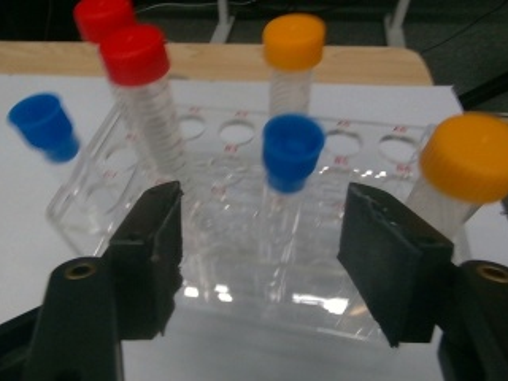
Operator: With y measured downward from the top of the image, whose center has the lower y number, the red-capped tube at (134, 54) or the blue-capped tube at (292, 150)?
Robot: The red-capped tube.
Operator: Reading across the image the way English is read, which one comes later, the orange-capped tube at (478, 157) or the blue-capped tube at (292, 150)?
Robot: The orange-capped tube.
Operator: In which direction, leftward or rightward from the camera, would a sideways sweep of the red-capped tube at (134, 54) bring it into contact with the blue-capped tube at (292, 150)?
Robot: Rightward.
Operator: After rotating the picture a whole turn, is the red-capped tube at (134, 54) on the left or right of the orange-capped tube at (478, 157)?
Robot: Left.
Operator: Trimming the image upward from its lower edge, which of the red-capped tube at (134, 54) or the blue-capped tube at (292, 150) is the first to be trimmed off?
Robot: The blue-capped tube.
